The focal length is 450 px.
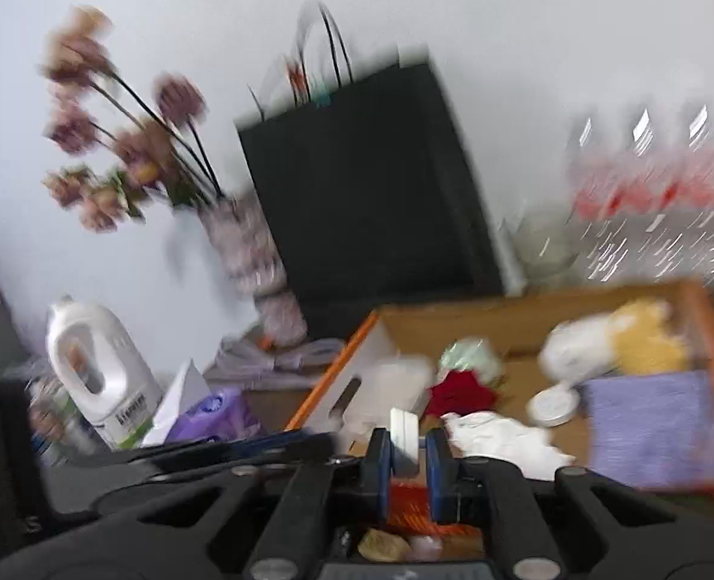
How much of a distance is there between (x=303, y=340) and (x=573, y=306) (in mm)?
407

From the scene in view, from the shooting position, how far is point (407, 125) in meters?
0.419

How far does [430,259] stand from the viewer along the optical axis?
1.562ft

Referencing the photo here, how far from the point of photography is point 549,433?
0.319 meters

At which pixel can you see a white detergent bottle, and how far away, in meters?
(100, 363), 0.515 meters

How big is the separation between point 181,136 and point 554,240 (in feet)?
1.550

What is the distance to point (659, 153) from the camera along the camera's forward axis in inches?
14.36

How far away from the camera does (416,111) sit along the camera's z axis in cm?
40.8

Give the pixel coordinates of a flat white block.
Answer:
[404, 430]

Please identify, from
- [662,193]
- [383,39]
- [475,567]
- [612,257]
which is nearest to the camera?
[475,567]

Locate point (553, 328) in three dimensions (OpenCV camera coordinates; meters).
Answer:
(0.184, 0.034, 0.392)

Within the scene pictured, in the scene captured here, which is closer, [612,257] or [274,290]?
[612,257]

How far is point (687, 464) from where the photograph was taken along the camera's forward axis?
217 mm

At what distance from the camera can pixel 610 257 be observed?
437 millimetres

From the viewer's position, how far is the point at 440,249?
46.4 centimetres

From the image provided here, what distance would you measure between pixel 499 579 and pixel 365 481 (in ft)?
0.142

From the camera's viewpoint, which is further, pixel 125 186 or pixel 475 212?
pixel 125 186

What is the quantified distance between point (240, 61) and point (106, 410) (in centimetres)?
51.4

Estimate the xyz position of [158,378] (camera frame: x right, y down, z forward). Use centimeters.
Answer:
(-59.3, 24.7, 121.8)
